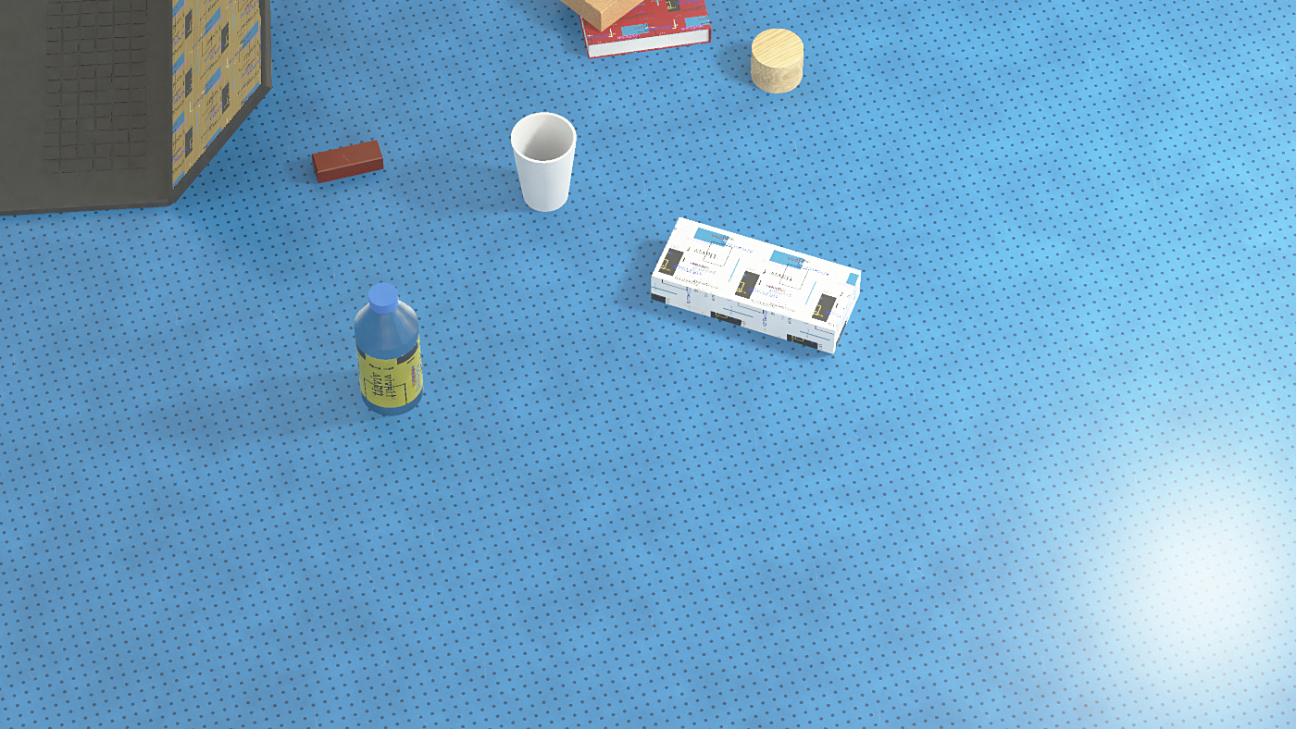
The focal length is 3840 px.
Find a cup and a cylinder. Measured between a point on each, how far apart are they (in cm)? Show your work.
Cup: pixel (544, 159), depth ~ 416.5 cm
Cylinder: pixel (777, 60), depth ~ 422.9 cm
Offset across the image ~ 27.8 cm
Depth offset = 422.9 - 416.5 = 6.4 cm
Straight-line distance = sqrt(offset across the image**2 + depth offset**2) = sqrt(27.8**2 + 6.4**2) = 28.5 cm
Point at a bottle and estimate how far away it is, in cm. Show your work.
Location: (388, 352)
Edges: (356, 352), (420, 346)
Apparent size = sqrt((420 - 356)**2 + (352 - 346)**2) = 64 px
Real size ~ 6.5 cm
Depth = focal length * real size / apparent size = 3840 * 6.5 / 64 = 390.0 cm
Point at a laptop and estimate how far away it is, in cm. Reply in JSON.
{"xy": [122, 97], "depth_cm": 423.7}
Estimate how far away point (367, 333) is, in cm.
390.5
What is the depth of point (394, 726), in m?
3.78
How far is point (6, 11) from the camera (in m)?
4.31
